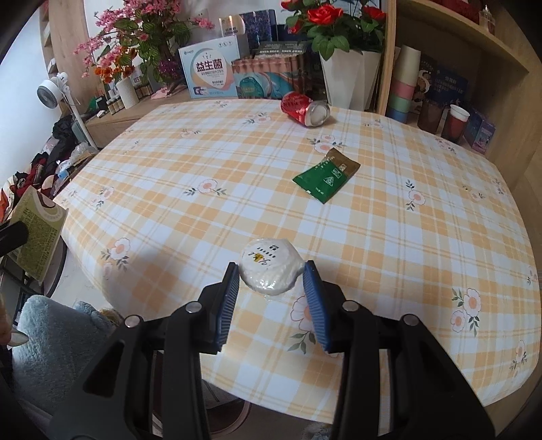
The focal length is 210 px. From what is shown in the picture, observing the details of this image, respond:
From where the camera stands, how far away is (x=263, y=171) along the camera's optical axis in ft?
1.04

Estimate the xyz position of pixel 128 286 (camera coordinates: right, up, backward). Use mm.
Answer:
(-179, -87, -207)

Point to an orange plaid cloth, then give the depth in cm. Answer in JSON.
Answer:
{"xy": [390, 237], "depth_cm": 22.5}

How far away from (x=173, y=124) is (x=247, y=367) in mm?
573

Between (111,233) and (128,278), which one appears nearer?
(128,278)

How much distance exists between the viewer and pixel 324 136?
1.221 ft

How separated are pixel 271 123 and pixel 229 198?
0.760 ft

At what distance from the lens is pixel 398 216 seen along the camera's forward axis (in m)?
0.24

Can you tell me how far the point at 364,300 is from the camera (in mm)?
183

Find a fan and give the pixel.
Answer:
[51, 91]

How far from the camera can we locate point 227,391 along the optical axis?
0.14m

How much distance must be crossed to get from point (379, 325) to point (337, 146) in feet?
1.11

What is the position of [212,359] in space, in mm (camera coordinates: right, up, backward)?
(-56, -136, -160)

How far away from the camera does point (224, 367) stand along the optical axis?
15.5 cm

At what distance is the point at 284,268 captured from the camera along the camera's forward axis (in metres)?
0.12

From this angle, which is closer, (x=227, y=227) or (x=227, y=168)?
(x=227, y=227)

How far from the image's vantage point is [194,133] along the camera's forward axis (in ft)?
1.41

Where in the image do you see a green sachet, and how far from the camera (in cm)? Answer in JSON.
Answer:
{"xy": [325, 176], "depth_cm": 27.9}

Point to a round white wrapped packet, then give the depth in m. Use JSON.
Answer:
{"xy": [269, 266], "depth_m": 0.119}

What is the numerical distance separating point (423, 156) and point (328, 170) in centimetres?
24.1

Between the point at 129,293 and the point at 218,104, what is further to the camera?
the point at 218,104

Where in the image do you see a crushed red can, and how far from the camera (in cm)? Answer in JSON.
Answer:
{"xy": [305, 108], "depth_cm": 35.7}
